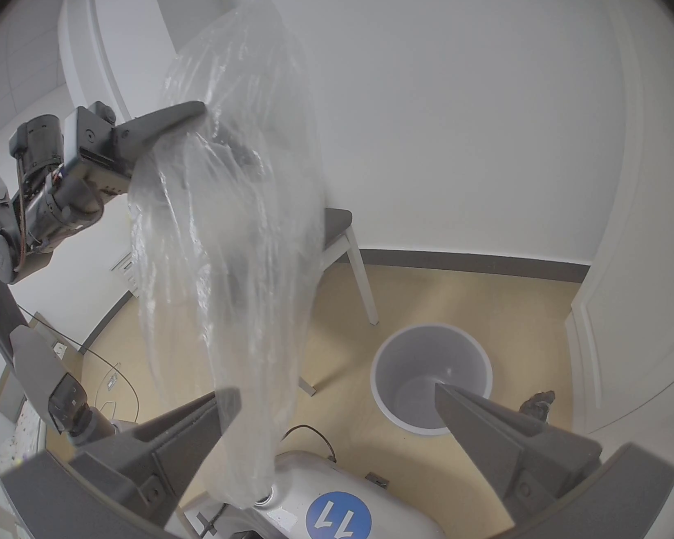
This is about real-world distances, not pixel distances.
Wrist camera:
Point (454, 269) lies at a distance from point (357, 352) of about 0.535 m.
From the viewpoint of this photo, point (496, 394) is 0.431 m away.
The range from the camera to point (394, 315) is 0.765 m.
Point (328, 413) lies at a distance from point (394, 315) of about 0.415 m.
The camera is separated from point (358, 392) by 0.577 m.
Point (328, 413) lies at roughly 0.549 m from the camera.
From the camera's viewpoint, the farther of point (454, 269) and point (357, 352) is point (454, 269).
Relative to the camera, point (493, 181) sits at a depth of 0.549 m.
